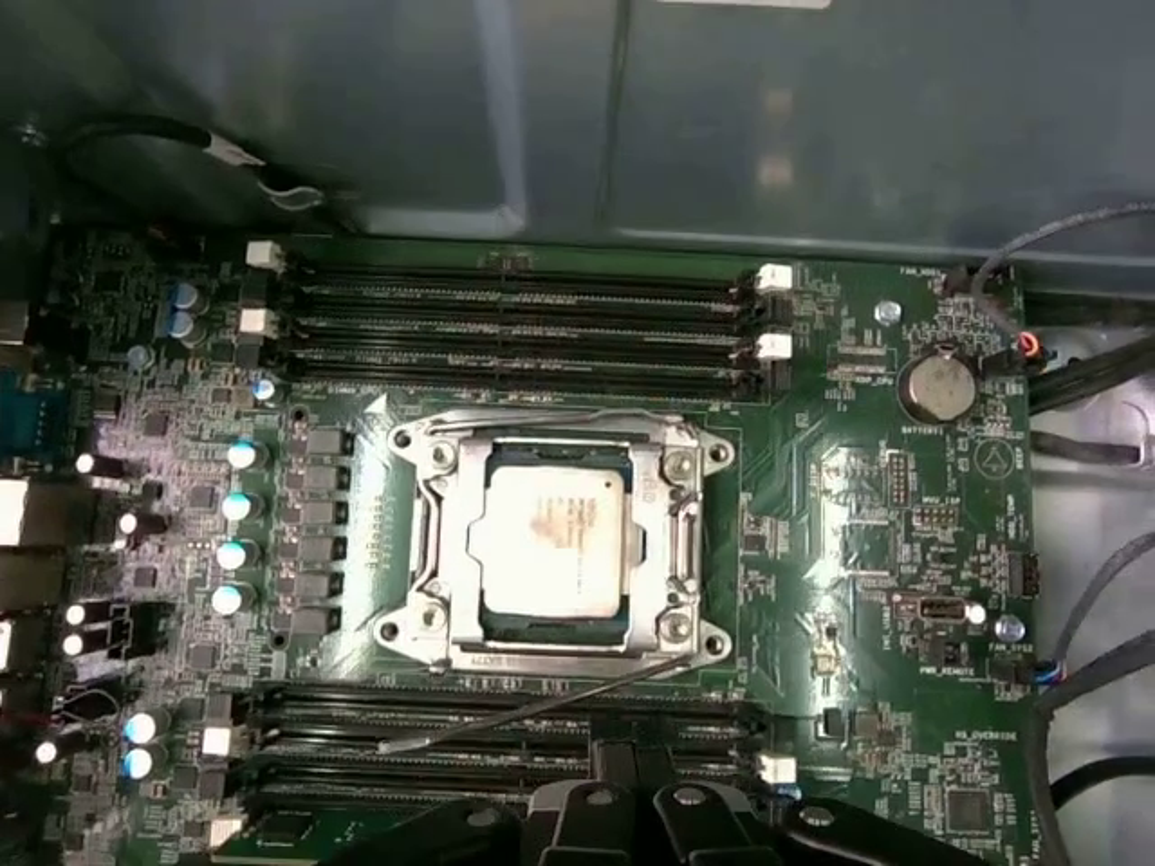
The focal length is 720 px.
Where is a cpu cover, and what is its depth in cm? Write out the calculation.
Pixel: (681, 542)
Opposite edges: (544, 675), (549, 409)
Apparent size = √((549 - 544)² + (675 - 409)²) = 266 px
Real size ≈ 7.7 cm
Distance from the camera = focal length · real size / apparent size = 720 · 7.7 / 266 = 20.8 cm
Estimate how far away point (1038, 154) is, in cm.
16.5
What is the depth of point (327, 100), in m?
0.160
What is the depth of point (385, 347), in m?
0.215
